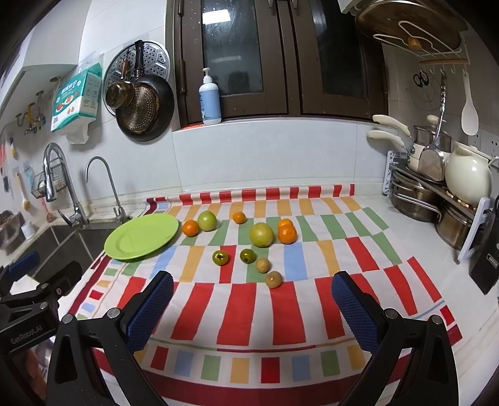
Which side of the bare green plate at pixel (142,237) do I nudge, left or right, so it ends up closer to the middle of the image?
left
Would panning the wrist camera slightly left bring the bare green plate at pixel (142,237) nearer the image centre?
yes
